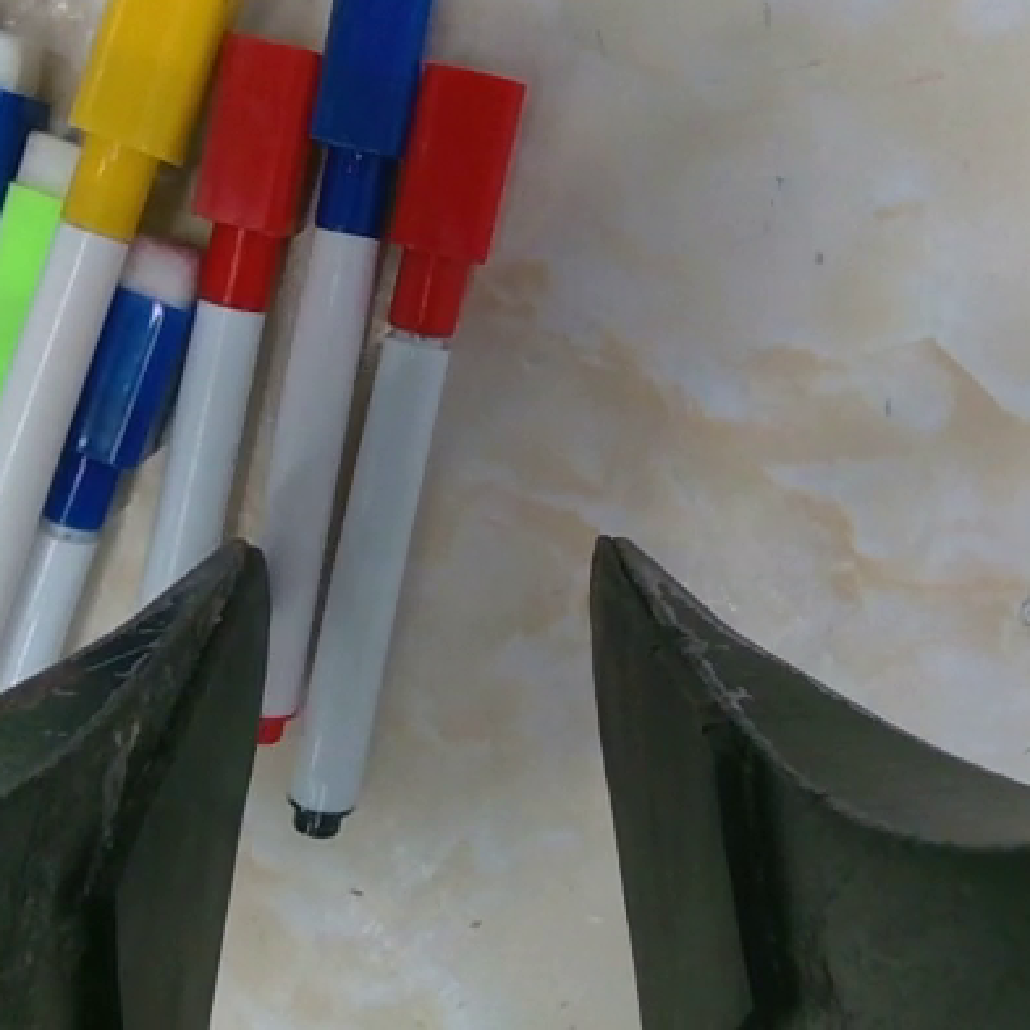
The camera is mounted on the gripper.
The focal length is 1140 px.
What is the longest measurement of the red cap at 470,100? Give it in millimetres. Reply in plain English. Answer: At its longest, the red cap at 470,100 measures roughly 33 millimetres.
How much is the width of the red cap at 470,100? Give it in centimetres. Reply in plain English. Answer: The real-world width of the red cap at 470,100 is close to 1.3 centimetres.
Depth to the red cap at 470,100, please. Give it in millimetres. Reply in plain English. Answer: In camera coordinates, the red cap at 470,100 has a depth of 141 millimetres.
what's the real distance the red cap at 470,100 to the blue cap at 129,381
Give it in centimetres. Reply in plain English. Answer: The 3D distance between the red cap at 470,100 and the blue cap at 129,381 comes to 5.6 centimetres.
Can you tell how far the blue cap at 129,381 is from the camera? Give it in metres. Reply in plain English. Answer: The blue cap at 129,381 appears at a camera distance of 0.145 metres.
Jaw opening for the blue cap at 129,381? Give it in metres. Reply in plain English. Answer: The width of the blue cap at 129,381 is 0.010 metres.
